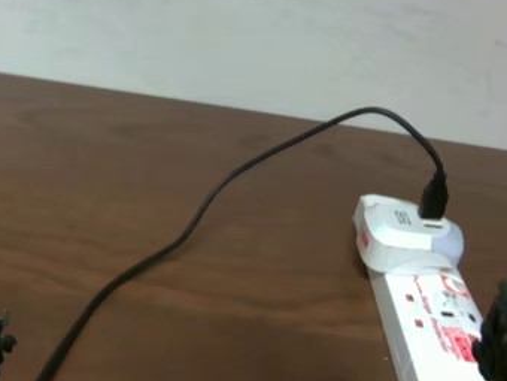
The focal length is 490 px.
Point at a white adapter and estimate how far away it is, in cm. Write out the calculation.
Position in the image: (409, 245)
Endpoints: (384, 328), (475, 305)
Apparent span = √((475 - 384)² + (328 - 305)²) = 94 px
Actual span ≈ 6.0 cm
Distance = focal length × actual span / apparent span = 490 × 6.0 / 94 = 31.3 cm
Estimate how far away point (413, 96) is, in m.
0.600
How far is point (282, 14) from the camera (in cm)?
56.2
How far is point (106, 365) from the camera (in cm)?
27.8
